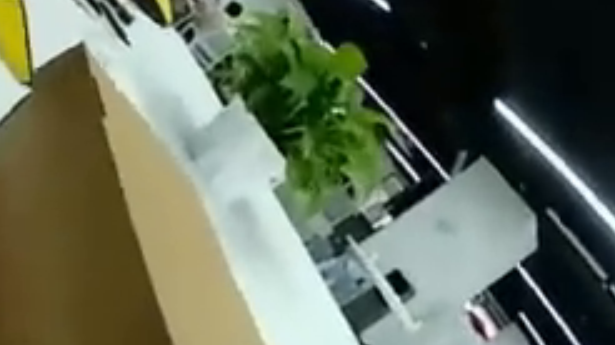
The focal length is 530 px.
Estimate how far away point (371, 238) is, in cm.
536.6
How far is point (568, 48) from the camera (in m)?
2.778
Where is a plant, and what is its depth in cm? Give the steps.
Pixel: (281, 71)
Opposite edges: (253, 17), (371, 184)
Size in the image = √((371 − 253)² + (184 − 17)²) = 204 px
Actual size ≈ 35.9 cm
Distance from the camera = focal length × actual size / size in the image = 530 × 35.9 / 204 = 93.3 cm
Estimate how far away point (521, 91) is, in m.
3.699
